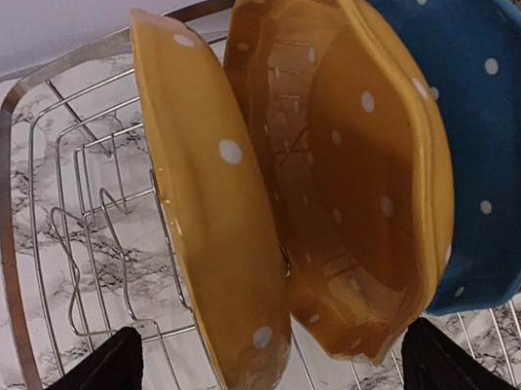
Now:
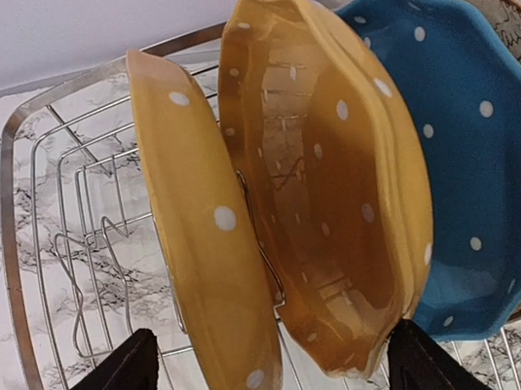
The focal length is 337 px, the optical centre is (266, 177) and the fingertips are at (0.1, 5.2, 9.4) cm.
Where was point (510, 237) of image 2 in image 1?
out of view
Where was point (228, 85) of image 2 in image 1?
[235, 58]
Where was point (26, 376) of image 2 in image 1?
[22, 363]
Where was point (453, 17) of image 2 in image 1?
out of view
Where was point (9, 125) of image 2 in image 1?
[7, 100]
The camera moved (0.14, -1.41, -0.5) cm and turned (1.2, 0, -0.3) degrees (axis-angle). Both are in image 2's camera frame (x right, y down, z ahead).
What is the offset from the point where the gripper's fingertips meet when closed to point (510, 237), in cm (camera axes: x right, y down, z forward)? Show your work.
Same point in image 1: out of view, so can't triangulate
Depth ≈ 11.5 cm
Right of the camera ≈ 10.3 cm
Down from the camera ≈ 2.5 cm
Offset = (right, down, depth) − fingertips = (10.3, 2.5, 11.5) − (0.1, 5.2, 9.4) = (10.2, -2.7, 2.1) cm
Between the fingers? no
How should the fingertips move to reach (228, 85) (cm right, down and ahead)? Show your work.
Same point in image 1: (235, 58)
Lens distortion: too large to triangulate
Depth ≈ 15.7 cm
Right of the camera ≈ -1.8 cm
Down from the camera ≈ -4.5 cm
Offset = (right, down, depth) − fingertips = (-1.8, -4.5, 15.7) − (0.1, 5.2, 9.4) = (-1.9, -9.7, 6.3) cm
Between the fingers? no
